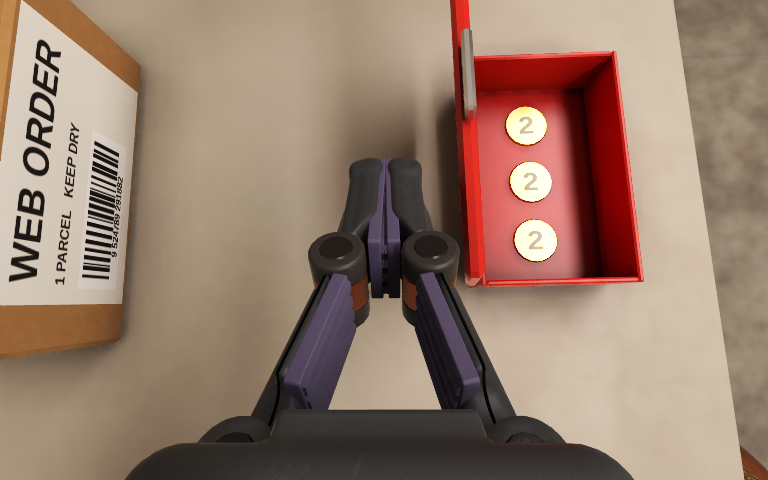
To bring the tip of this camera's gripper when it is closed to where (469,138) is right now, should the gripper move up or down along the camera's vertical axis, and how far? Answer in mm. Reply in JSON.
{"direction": "up", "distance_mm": 25}

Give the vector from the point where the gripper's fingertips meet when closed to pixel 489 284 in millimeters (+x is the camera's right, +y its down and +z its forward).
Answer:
(58, 36, 86)

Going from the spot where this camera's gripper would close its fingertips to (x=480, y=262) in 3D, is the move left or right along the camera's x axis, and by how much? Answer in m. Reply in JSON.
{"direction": "right", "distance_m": 0.032}

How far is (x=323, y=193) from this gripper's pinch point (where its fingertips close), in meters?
0.147

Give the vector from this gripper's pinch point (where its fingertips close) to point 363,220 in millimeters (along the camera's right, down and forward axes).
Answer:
(-6, 5, -25)

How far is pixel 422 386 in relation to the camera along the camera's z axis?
0.834ft

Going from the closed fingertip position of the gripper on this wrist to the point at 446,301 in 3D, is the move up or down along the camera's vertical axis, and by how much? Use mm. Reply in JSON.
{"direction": "down", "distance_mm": 25}

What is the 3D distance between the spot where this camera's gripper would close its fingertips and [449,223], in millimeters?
141

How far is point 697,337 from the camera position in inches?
10.00

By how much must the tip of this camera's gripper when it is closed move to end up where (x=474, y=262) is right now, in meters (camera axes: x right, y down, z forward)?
(0.030, 0.018, -0.003)

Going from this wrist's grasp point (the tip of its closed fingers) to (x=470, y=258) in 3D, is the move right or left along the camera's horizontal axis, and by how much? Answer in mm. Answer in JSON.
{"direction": "right", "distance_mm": 28}

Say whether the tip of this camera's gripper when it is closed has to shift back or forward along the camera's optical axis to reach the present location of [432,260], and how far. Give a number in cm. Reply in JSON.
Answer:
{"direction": "back", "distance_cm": 3.8}

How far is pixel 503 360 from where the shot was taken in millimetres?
255

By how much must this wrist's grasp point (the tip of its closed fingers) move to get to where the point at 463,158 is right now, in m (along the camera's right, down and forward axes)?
(0.027, -0.018, 0.003)

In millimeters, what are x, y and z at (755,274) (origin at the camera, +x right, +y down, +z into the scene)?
(1063, 99, 1134)

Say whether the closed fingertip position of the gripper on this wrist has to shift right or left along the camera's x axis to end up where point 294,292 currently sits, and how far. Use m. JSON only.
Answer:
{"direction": "left", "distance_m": 0.061}

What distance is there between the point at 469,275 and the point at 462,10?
0.098 m

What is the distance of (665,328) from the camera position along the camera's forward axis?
25.5 cm
